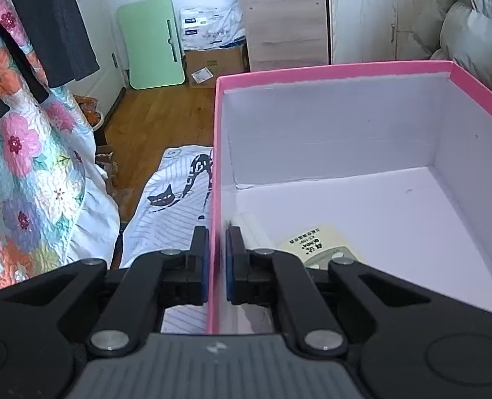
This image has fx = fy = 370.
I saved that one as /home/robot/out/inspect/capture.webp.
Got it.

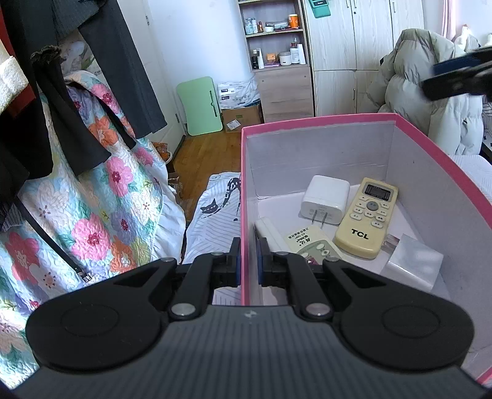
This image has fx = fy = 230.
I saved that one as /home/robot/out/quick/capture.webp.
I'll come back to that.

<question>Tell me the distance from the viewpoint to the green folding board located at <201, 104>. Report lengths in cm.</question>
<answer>218.1</answer>
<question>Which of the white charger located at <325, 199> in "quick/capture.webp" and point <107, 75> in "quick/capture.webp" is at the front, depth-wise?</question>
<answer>white charger located at <325, 199> in "quick/capture.webp"</answer>
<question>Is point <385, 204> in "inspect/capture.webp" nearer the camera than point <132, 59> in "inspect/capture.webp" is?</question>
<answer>yes</answer>
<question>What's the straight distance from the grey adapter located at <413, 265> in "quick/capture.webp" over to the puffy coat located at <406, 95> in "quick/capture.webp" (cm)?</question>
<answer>89.1</answer>
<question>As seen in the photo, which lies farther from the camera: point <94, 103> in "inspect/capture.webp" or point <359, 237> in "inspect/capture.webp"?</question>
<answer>point <94, 103> in "inspect/capture.webp"</answer>
